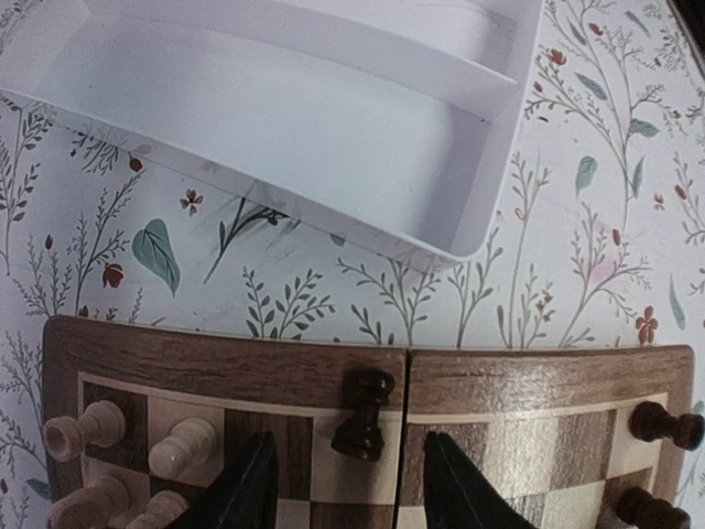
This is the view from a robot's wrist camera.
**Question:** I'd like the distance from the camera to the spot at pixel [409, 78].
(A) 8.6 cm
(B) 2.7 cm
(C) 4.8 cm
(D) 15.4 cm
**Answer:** (D) 15.4 cm

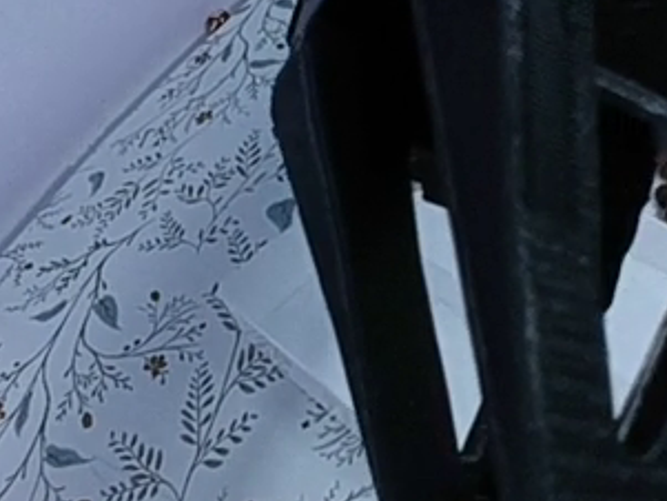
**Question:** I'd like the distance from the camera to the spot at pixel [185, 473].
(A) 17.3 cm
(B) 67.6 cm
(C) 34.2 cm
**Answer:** (C) 34.2 cm

